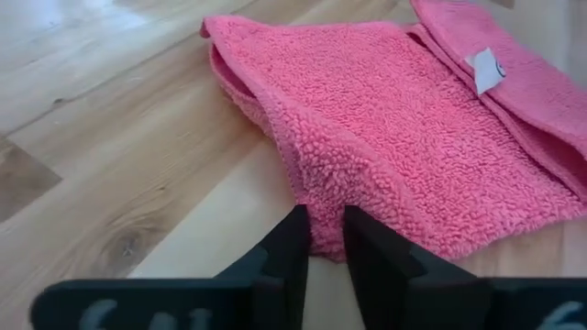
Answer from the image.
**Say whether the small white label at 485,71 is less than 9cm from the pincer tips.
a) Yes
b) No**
b) No

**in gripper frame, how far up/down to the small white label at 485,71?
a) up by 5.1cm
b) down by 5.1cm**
a) up by 5.1cm

